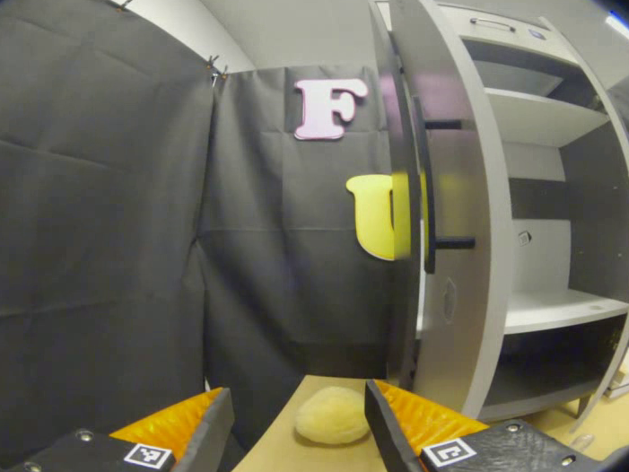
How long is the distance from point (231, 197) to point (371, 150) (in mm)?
508

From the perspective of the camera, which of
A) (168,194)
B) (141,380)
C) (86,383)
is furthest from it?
(168,194)

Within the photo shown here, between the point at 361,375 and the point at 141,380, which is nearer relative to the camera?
the point at 141,380

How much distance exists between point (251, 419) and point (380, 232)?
902 mm

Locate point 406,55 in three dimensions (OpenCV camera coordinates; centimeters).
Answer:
(14.8, -31.9, 34.7)

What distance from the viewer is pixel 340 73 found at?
40.57 inches

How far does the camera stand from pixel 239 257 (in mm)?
885

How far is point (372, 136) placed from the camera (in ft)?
3.095

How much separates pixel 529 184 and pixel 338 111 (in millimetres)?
718

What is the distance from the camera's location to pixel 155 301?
2.321 feet

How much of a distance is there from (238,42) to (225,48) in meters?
0.351

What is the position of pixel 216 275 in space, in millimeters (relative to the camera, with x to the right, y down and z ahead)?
(-314, 142, 878)

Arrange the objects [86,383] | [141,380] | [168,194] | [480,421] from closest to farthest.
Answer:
[480,421], [86,383], [141,380], [168,194]

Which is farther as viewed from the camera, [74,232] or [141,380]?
[141,380]

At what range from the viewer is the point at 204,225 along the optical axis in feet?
2.943

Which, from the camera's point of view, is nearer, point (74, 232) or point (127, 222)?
point (74, 232)

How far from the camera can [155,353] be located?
669 mm

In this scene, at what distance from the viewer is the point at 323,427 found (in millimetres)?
480

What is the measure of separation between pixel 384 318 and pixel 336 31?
2.648m

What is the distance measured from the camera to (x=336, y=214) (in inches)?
35.10

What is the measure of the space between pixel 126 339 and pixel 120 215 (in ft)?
1.232

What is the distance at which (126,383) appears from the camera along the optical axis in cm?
55.1

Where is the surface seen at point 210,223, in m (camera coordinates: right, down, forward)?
(-0.341, -0.047, 0.898)
